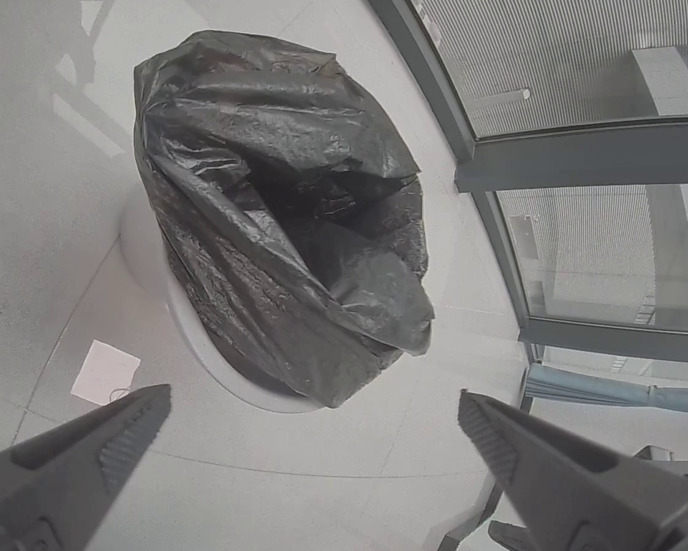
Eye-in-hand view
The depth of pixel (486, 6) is 0.56 m.
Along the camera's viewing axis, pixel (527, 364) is 2.46 m out.
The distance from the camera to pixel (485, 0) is 0.54 m.
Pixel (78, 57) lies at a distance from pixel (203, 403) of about 0.44 m.
